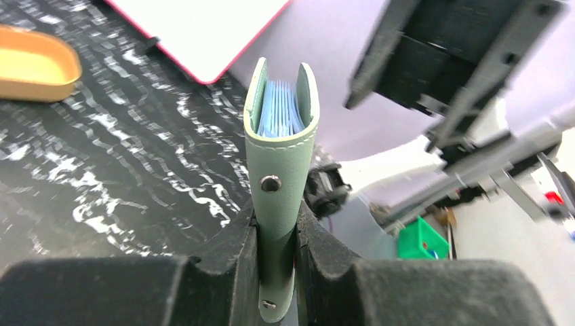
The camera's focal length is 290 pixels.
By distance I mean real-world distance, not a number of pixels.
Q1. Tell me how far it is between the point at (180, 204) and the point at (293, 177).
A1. 0.426 m

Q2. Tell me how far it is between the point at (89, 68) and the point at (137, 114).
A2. 0.114 m

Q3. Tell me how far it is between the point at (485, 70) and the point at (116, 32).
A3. 0.665 m

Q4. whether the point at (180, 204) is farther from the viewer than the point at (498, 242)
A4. No

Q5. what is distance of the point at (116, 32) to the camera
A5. 0.601 m

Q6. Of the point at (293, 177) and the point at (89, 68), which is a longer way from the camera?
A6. The point at (89, 68)

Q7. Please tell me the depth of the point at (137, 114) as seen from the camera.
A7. 0.523 m

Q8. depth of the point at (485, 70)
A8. 0.188 m

